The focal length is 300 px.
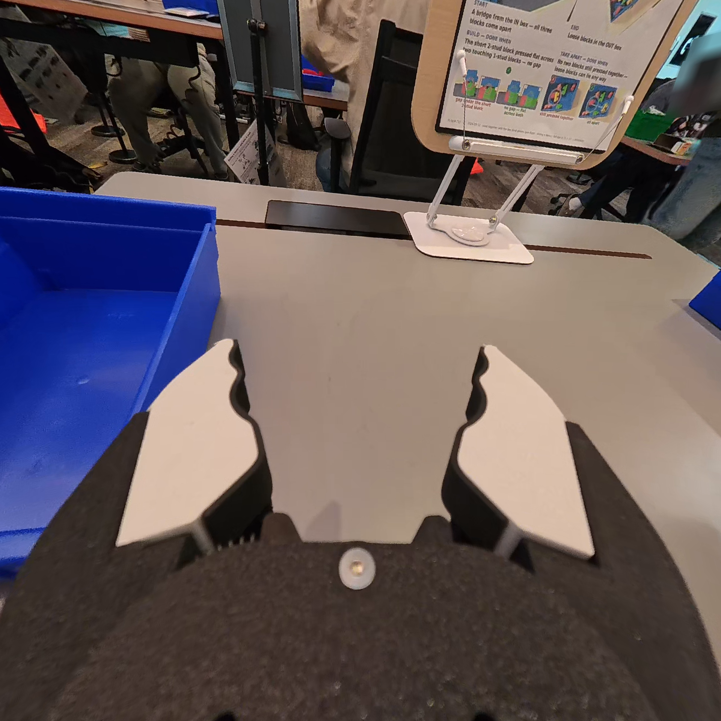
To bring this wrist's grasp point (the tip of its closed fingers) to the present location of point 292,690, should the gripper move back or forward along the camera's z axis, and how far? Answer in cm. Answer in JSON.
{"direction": "back", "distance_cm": 10.6}

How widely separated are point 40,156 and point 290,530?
2674mm

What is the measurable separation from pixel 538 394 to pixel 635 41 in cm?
59.3

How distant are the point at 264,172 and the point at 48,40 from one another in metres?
1.061

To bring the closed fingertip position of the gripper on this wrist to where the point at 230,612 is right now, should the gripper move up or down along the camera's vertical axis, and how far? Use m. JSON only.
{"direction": "down", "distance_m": 0.047}

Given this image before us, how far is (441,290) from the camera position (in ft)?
1.480

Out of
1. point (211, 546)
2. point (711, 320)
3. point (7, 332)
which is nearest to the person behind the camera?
point (211, 546)

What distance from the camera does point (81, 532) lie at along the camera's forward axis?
5.7 centimetres

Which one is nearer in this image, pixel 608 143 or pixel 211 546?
pixel 211 546

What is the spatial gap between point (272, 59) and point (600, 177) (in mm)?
2730

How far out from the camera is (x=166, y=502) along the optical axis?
0.062 meters

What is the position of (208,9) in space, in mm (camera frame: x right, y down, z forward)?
(-687, -1582, 1365)

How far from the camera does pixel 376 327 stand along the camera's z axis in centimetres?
37.7

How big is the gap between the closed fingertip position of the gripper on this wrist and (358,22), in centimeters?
143.6

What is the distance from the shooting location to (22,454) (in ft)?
0.734

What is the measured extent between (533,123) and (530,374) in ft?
1.166

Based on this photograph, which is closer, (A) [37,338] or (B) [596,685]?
(B) [596,685]

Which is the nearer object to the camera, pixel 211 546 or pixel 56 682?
pixel 56 682

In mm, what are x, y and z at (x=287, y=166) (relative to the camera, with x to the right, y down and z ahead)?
(-652, -1736, 2702)

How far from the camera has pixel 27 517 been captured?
0.201 m

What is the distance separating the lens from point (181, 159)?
2436mm

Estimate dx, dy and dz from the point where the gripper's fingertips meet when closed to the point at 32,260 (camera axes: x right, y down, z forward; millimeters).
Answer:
(-339, -94, 170)

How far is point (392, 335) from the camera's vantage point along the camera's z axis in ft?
1.218

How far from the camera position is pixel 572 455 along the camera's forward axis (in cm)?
7.5

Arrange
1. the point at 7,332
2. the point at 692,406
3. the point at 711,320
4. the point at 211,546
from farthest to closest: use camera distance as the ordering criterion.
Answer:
the point at 711,320
the point at 692,406
the point at 7,332
the point at 211,546

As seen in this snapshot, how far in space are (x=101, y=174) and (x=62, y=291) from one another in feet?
8.681

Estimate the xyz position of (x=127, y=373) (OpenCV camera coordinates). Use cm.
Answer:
(-21.6, 1.2, 28.0)
